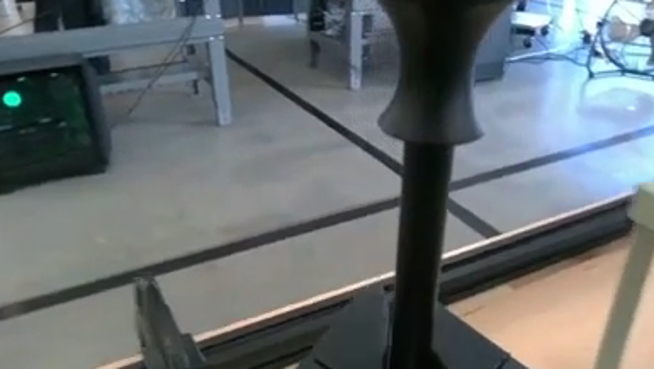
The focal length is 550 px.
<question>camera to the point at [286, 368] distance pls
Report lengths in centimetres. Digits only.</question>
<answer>27.6</answer>
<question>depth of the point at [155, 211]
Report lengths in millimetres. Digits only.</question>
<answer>2216</answer>
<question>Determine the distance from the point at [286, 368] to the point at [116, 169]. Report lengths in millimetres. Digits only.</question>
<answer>2476</answer>
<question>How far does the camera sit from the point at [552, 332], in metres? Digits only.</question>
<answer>0.308</answer>
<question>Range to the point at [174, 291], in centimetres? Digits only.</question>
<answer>176.7</answer>
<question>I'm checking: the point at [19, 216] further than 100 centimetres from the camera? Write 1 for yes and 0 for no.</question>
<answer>1</answer>
